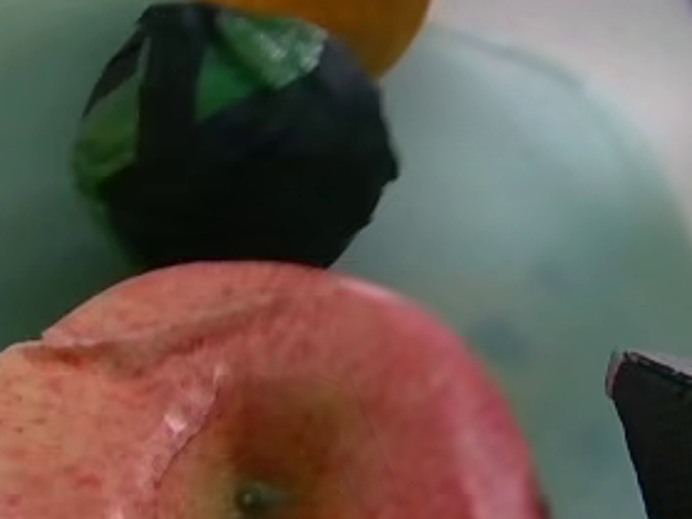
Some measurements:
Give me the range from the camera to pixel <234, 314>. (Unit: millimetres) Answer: 104
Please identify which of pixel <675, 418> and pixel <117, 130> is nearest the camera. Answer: pixel <675, 418>
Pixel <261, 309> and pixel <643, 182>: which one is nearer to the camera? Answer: pixel <261, 309>
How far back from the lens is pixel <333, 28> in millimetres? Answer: 270
